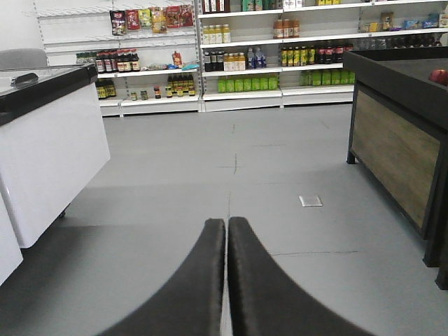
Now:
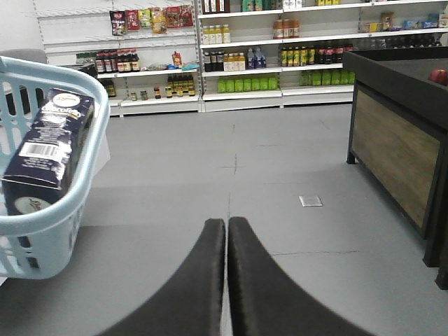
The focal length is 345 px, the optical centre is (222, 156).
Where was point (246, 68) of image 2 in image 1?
[246, 68]
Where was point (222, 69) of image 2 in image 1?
[222, 69]
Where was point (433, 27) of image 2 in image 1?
[433, 27]
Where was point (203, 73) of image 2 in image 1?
[203, 73]
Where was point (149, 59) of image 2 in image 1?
[149, 58]
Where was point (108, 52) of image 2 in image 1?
[108, 51]
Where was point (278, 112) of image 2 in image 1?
[278, 112]
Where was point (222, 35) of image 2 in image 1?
[223, 35]
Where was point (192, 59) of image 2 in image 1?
[192, 58]
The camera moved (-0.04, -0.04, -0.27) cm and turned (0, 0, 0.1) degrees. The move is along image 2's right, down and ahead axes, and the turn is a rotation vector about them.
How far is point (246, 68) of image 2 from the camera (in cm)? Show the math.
Same point in image 1: (246, 68)
Lens distortion: small
Without the rotation = (246, 68) rotated by (0, 0, -0.1) degrees = (246, 68)
Disparity in x = 246 - 246 = 0 px, too small to triangulate
Depth: about 394.4 cm
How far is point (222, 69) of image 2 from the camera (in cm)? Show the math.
Same point in image 1: (222, 69)
Lens distortion: small
Without the rotation = (222, 69) rotated by (0, 0, -0.1) degrees = (222, 69)
Disparity in x = 222 - 222 = 0 px, too small to triangulate
Depth: about 396.3 cm
